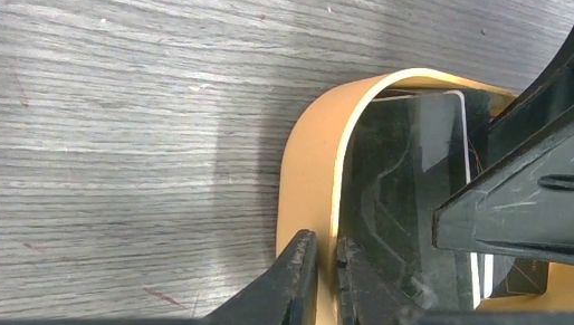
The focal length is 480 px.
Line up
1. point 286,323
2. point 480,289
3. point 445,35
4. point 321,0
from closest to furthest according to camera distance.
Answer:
point 286,323, point 480,289, point 321,0, point 445,35

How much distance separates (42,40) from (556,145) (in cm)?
14.9

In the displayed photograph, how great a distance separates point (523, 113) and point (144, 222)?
0.139 meters

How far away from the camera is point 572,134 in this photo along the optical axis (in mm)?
129

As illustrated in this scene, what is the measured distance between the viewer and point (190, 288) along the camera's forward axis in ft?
0.540

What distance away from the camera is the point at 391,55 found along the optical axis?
209mm

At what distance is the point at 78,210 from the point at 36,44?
4.8 cm

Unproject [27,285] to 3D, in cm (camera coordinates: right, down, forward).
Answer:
(-7.3, 3.5, 14.1)

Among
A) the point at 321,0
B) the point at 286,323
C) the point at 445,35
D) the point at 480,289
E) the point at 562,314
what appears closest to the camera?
the point at 562,314

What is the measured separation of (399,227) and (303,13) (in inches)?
3.46

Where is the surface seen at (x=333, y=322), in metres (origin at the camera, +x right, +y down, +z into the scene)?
(0.014, 0.048, 0.143)

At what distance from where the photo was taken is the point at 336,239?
0.455 ft

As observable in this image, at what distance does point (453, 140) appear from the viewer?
6.29 inches

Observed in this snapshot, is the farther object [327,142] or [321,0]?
[321,0]

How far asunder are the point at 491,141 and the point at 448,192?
33mm

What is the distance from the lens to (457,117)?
159 mm

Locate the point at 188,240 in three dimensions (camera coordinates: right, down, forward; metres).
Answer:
(-0.033, 0.026, 0.164)

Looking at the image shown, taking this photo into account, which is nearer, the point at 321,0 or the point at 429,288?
the point at 429,288

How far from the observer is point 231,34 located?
17.2 centimetres

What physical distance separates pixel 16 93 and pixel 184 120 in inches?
1.86

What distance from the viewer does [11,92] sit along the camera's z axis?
14.0 centimetres

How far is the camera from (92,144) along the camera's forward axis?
0.150 meters
